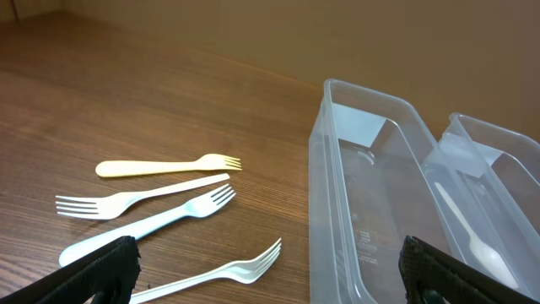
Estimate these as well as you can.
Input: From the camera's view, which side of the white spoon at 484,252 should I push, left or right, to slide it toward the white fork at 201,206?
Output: right
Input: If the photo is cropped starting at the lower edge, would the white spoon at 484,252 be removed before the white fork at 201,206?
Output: yes
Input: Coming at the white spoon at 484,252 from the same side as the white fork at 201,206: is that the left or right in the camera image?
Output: left
